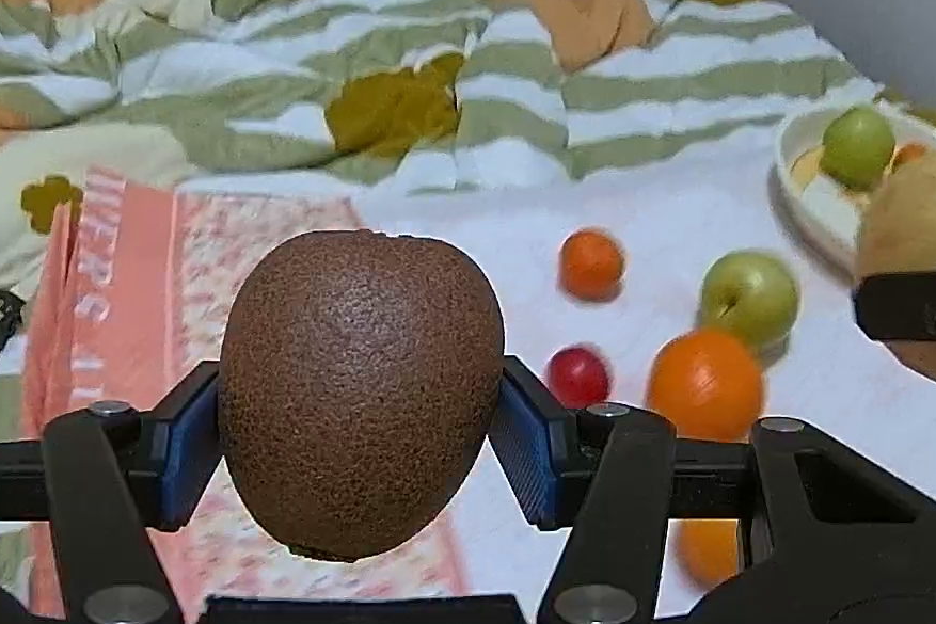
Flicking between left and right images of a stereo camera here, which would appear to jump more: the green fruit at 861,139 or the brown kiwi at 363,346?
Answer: the brown kiwi
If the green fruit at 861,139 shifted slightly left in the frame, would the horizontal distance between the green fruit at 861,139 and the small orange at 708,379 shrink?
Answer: yes
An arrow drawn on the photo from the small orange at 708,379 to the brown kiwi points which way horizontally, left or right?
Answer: left
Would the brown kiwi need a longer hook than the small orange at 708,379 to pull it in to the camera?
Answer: no
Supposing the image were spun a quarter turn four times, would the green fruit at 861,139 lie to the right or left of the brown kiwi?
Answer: right
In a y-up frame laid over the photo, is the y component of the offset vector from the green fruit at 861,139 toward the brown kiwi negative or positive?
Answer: negative
